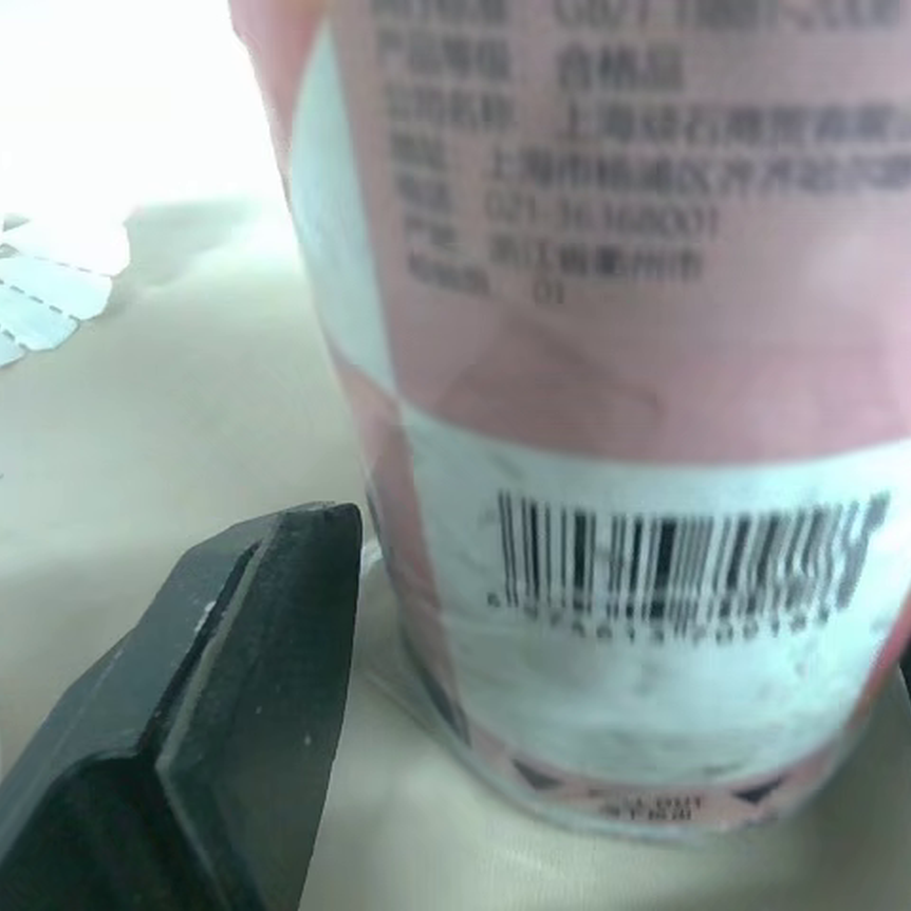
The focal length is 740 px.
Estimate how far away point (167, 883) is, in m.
0.057
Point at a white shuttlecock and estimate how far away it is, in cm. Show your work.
Position in the image: (27, 247)
Edge pixels: (28, 156), (28, 352)
Apparent span = 352 − 156 = 196 px
True span ≈ 3.9 cm
Distance from the camera = focal length × true span / apparent span = 740 × 3.9 / 196 = 14.7 cm
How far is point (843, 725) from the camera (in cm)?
7.3
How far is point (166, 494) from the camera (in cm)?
11.5
